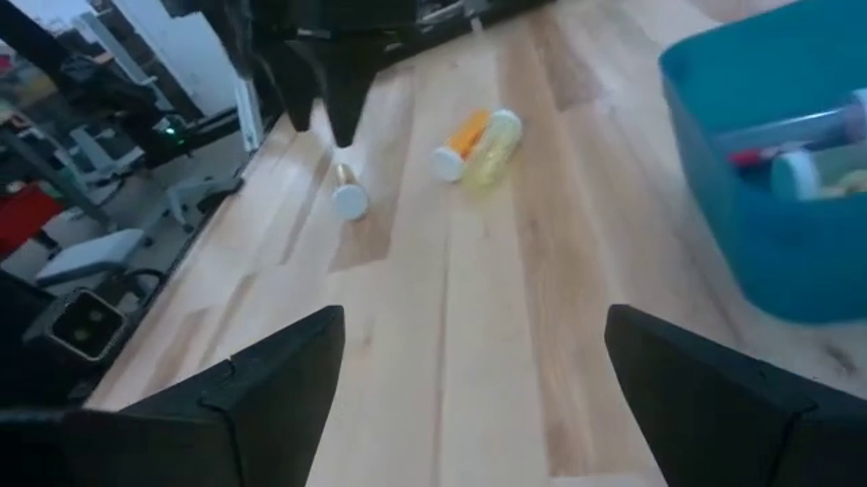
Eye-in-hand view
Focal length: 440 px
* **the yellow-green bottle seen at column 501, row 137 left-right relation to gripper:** right
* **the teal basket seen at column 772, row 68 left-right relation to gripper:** right
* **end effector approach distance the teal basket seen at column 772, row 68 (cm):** 13
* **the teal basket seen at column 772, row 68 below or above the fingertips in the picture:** above
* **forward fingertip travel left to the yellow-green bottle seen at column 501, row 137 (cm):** 23
